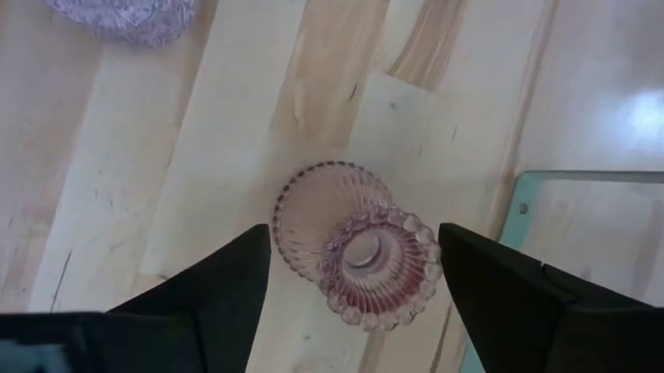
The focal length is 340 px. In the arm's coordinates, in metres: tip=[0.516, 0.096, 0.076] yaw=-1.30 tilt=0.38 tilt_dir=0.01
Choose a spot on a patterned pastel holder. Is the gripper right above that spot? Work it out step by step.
Patterned pastel holder: at (356, 245)
Going straight down, the gripper lands at: (363, 242)
Error right in the picture ≈ -0.002 m
Error up in the picture ≈ -0.001 m
Picture right, in the arm's axes = (cos(yaw), sin(yaw)) = (cos(-1.30), sin(-1.30)) = (0.267, -0.964)
Picture up, in the arm's axes = (-sin(yaw), cos(yaw)) = (0.964, 0.267)
Move = error right × picture right + error up × picture up = -0.002 × (0.267, -0.964) + (-0.001) × (0.964, 0.267) = (-0.001, 0.002) m
Goal = tip + move = (0.516, 0.096) + (-0.001, 0.002) = (0.515, 0.098) m
Length of the move = √((-0.001)² + 0.002²) = 0.002 m
Lined up (within 0.02 m)? 0.002 < 0.02, so yes
